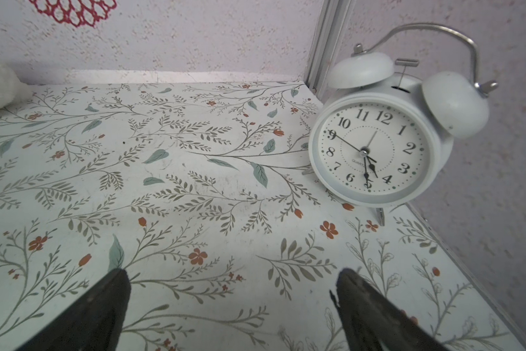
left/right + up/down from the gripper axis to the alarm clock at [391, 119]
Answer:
right by 13.2 centimeters, up by 3.4 centimeters
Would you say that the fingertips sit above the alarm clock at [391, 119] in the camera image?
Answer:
no
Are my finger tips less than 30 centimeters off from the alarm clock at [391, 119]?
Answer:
yes
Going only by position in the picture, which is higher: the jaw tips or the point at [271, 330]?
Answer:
the jaw tips
